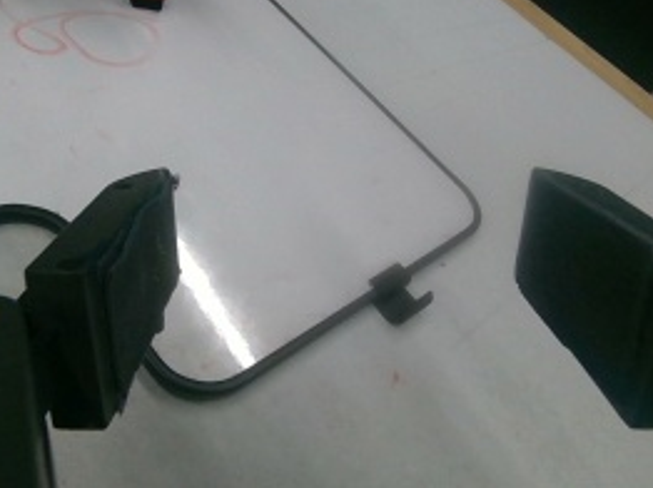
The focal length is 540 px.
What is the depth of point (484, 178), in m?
0.265
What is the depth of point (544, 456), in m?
0.175
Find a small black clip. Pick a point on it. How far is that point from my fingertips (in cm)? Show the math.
Where the fingertips would meet: pixel (348, 220), depth ~ 11.2 cm
Small black clip: pixel (400, 307), depth ~ 19.0 cm
Forward = object depth - fingertip depth = 19.0 - 11.2 = 7.8 cm
Right of the fingertips ~ 2.4 cm
Down from the fingertips ~ 3.5 cm
Total distance = sqrt(forward**2 + right**2 + down**2) = sqrt(7.8**2 + 2.4**2 + 3.5**2) = 8.9 cm
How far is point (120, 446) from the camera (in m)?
0.135
